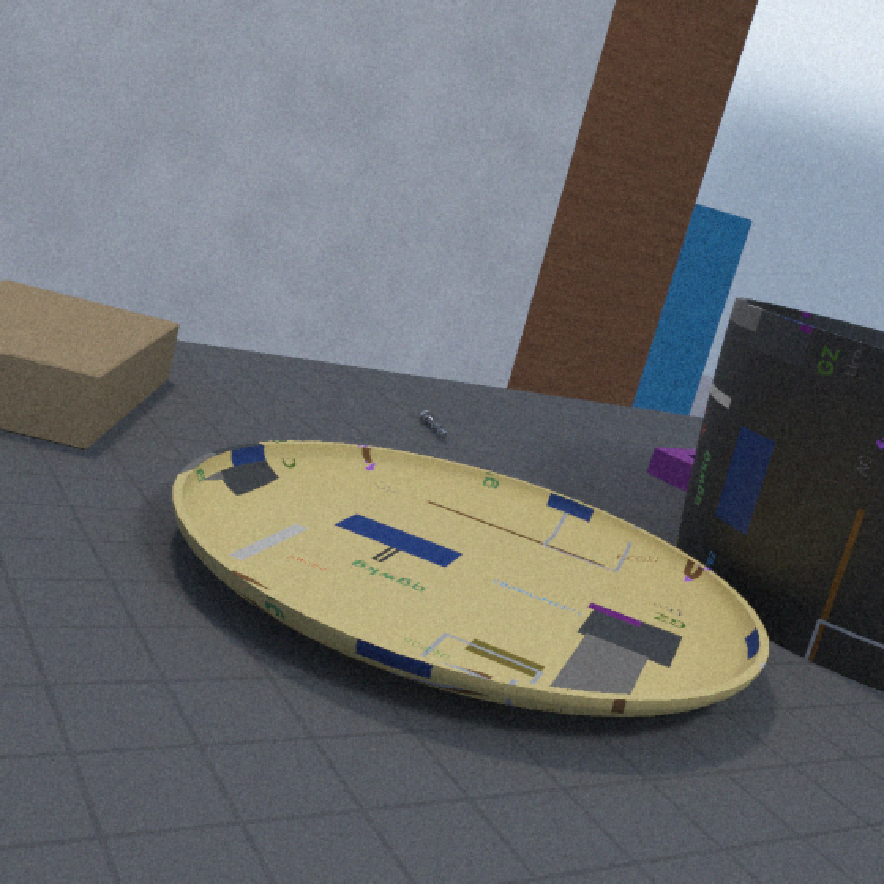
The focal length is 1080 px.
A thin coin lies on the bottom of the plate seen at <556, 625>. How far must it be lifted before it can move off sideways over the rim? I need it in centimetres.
1.3
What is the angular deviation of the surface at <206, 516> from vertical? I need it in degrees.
64
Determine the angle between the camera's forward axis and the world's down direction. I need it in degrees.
76
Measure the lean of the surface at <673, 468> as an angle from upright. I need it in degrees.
1
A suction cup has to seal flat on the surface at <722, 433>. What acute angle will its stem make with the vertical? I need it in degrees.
85
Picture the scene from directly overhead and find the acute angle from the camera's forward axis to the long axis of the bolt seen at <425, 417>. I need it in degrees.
22
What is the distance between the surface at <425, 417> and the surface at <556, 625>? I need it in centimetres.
25.4
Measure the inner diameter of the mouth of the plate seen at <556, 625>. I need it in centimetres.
19.5
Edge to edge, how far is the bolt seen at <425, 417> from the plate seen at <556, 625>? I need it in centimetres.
10.0
